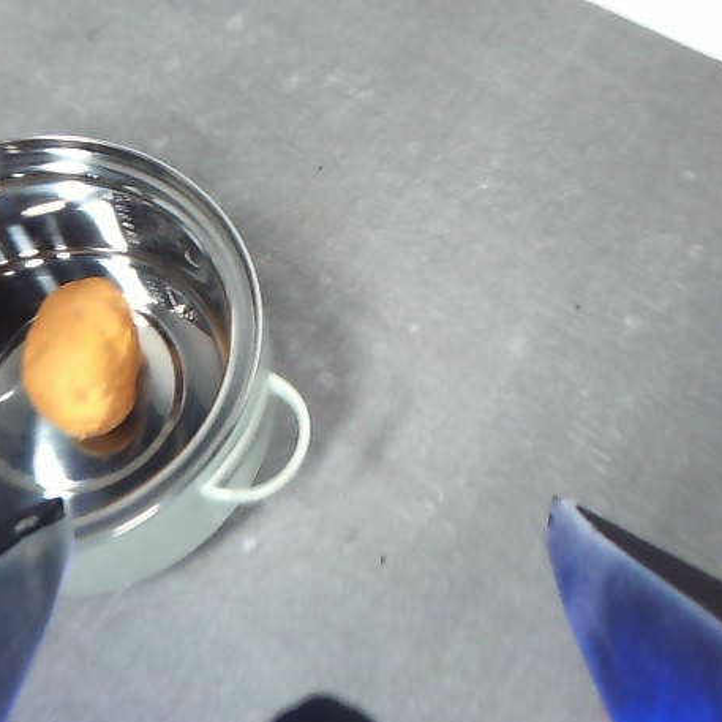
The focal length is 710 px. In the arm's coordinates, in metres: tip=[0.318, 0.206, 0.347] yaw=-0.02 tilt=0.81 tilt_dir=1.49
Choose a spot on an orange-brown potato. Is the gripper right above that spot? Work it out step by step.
Orange-brown potato: pixel (82, 357)
Going straight down, the gripper lands at: (269, 648)
Gap right in the picture: about -0.109 m
Gap up in the picture: about 0.138 m
Picture right, in the arm's axes = (cos(yaw), sin(yaw)) = (cos(-0.02), sin(-0.02)) = (1.000, -0.020)
Picture up, in the arm's axes = (-sin(yaw), cos(yaw)) = (0.020, 1.000)
Move = gap right * picture right + gap up * picture up = -0.109 * (1.000, -0.020) + 0.138 * (0.020, 1.000) = (-0.106, 0.140) m
Goal = tip + move = (0.318, 0.206) + (-0.106, 0.140) = (0.212, 0.346) m
Length of the move = sqrt((-0.106)^2 + 0.140^2) = 0.176 m
Lined up (within 0.02 m)? 0.176 >= 0.02, so no
